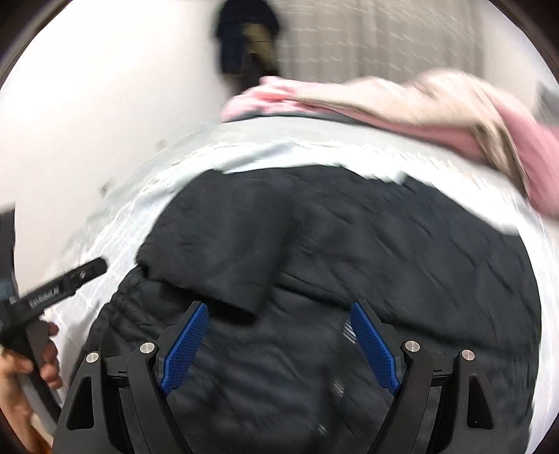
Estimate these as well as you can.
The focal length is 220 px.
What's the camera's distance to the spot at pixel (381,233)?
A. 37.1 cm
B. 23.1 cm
B. 23.1 cm

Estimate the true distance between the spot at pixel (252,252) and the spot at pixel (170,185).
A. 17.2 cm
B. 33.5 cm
B. 33.5 cm

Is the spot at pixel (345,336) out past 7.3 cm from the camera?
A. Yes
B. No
A. Yes

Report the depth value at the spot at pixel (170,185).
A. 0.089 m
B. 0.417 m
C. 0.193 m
B. 0.417 m

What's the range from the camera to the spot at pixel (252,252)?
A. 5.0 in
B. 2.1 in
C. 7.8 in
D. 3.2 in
C. 7.8 in

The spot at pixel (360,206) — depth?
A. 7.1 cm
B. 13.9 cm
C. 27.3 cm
C. 27.3 cm

